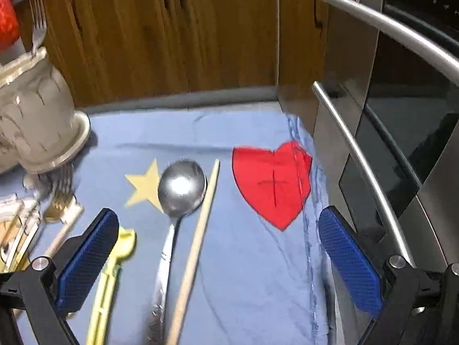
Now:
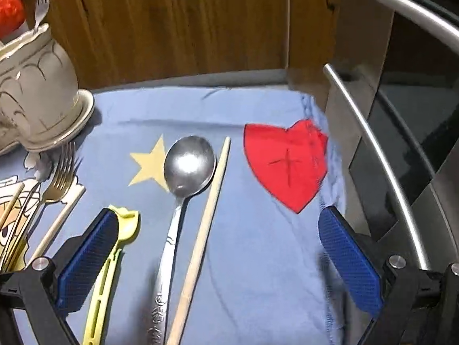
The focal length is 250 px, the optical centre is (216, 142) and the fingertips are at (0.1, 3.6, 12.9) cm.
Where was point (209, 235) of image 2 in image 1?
[201, 250]
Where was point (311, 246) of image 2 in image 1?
[297, 260]
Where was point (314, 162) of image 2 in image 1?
[299, 183]
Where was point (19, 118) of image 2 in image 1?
[19, 141]
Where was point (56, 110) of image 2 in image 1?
[54, 131]
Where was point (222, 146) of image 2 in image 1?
[212, 168]
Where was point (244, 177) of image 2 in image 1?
[233, 197]
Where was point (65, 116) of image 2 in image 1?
[62, 137]
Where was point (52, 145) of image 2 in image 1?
[51, 166]
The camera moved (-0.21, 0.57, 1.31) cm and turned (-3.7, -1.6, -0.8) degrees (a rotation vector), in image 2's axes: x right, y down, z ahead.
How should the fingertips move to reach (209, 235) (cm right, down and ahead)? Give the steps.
In image 1: (201, 250)
Lens distortion: small
Without the rotation = (201, 250) rotated by (3.7, 1.6, 0.8) degrees = (207, 231)
Disparity in y = 231 - 235 = -4 px, too small to triangulate
Depth by eye ~ 15.1 cm
Right of the camera ~ -0.4 cm
Down from the camera ~ 5.9 cm
From the fingertips = (right, down, depth) - fingertips = (-0.4, 5.9, 15.1) - (0.1, 3.6, 12.9) = (-0.5, 2.3, 2.2) cm
Is that point where the fingertips would close? no
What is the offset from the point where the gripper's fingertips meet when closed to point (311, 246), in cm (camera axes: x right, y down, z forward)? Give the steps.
In image 1: (297, 260)
Lens distortion: too large to triangulate
Depth by eye ~ 13.5 cm
Right of the camera ~ 5.9 cm
Down from the camera ~ 6.3 cm
From the fingertips = (right, down, depth) - fingertips = (5.9, 6.3, 13.5) - (0.1, 3.6, 12.9) = (5.8, 2.7, 0.6) cm
Is that point where the fingertips would close? no
